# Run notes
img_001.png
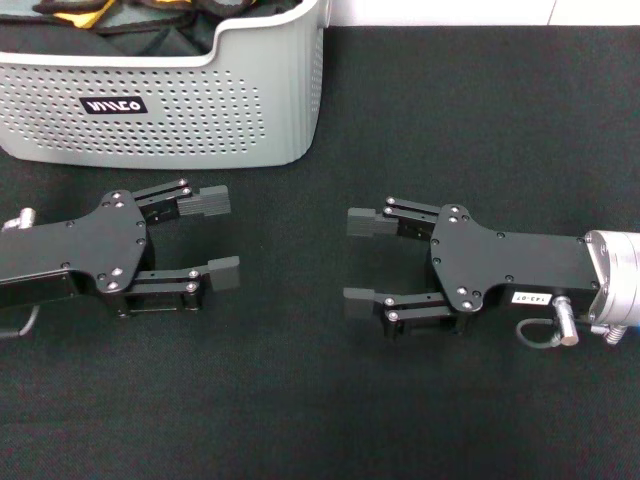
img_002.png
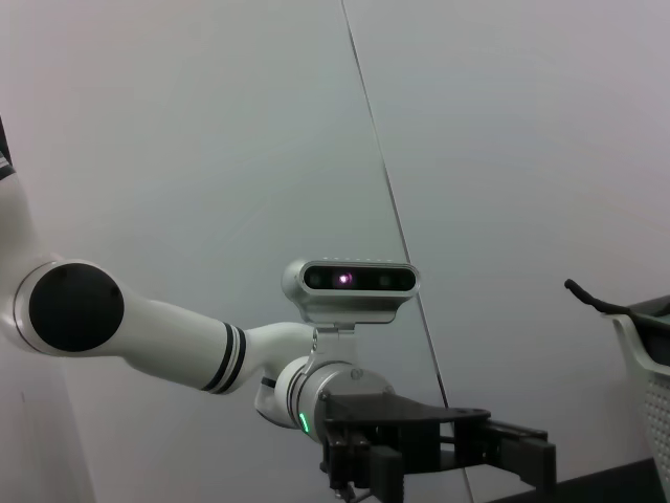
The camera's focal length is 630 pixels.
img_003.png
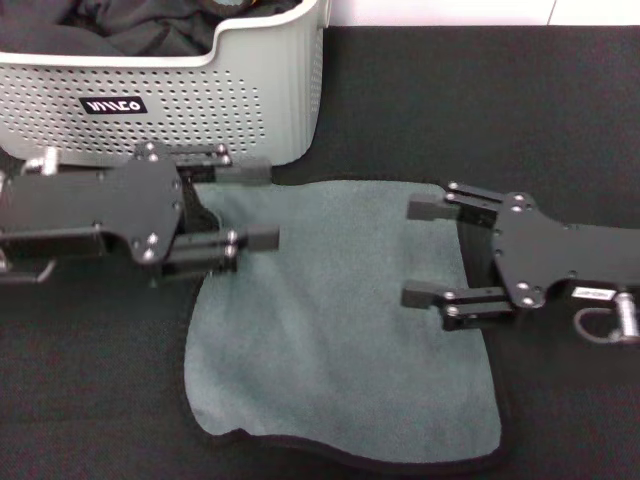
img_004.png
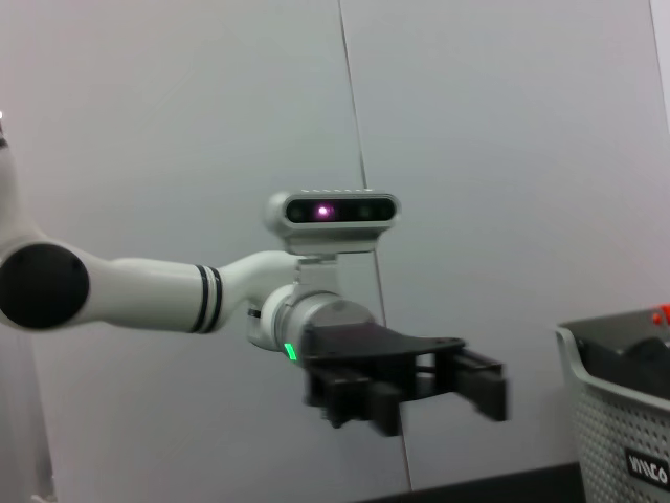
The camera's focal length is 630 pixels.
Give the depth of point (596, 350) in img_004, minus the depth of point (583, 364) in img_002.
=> -186 mm
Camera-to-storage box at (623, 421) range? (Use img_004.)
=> 477 mm
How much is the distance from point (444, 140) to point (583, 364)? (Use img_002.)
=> 303 mm
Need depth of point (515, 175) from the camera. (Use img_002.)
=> 741 mm
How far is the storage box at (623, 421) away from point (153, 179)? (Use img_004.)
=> 535 mm
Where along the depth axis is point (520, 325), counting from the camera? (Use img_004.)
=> 785 mm
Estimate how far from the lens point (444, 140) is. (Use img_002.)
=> 736 mm
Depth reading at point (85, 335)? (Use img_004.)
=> 718 mm
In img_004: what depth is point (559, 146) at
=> 808 mm
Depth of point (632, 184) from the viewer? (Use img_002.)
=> 755 mm
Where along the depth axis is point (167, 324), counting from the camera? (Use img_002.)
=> 460 mm
